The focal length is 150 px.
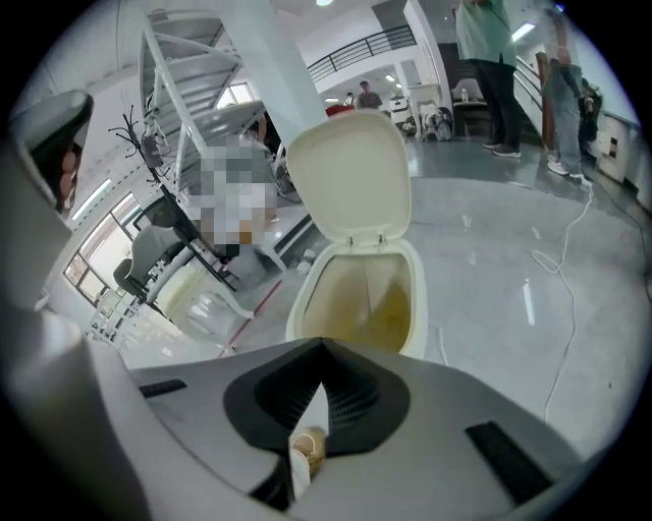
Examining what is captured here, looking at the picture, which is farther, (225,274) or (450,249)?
(225,274)

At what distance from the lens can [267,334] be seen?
2.244ft

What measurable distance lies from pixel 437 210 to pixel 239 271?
1203 millimetres

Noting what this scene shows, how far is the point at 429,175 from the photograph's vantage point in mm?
648

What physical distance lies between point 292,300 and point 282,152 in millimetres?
873

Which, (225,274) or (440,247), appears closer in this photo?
(440,247)

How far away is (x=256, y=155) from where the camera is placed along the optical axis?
74.0cm

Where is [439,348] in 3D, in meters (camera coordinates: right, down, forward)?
(0.363, 0.285, 0.385)

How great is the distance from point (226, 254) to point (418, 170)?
1.217 meters

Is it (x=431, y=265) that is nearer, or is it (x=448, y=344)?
(x=448, y=344)

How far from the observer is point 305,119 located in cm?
63.0

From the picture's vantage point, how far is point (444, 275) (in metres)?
0.545

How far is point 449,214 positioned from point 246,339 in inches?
49.68

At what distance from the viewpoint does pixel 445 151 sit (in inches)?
34.91

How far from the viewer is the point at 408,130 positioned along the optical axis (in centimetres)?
186.6

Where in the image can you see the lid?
(346,174)

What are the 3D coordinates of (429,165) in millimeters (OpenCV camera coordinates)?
(629, -576, 745)

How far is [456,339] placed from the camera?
0.375 meters
